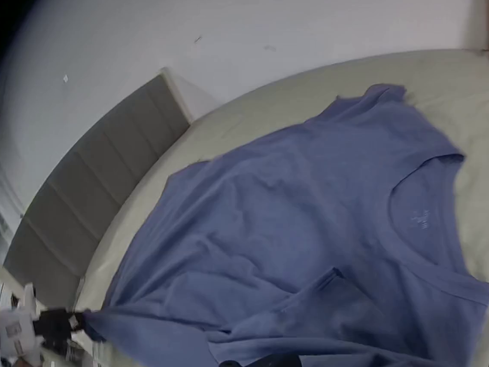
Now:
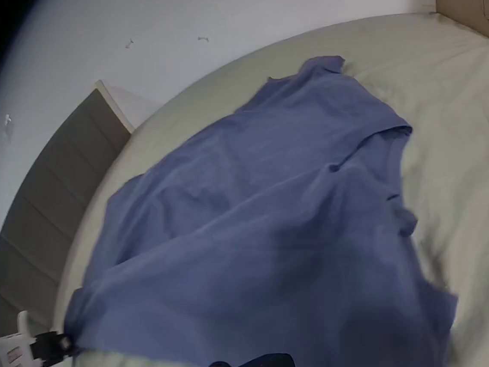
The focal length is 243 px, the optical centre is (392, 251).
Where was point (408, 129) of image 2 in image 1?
[462, 156]
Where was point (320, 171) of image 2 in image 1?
[385, 181]
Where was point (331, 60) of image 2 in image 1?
[395, 89]
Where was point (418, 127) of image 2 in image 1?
[470, 156]
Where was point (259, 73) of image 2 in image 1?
[328, 90]
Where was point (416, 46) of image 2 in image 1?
[469, 82]
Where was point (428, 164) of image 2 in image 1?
[476, 187]
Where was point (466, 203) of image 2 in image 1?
out of view
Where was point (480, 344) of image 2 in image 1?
out of view
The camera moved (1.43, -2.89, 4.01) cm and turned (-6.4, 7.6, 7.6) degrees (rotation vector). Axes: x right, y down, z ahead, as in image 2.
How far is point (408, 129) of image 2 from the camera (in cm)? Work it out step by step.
Same point in image 1: (462, 156)
Lens distortion: too large to triangulate
Depth ≈ 24.4 cm
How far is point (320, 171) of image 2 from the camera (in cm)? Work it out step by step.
Same point in image 1: (385, 181)
Lens distortion: too large to triangulate
Depth ≈ 21.5 cm
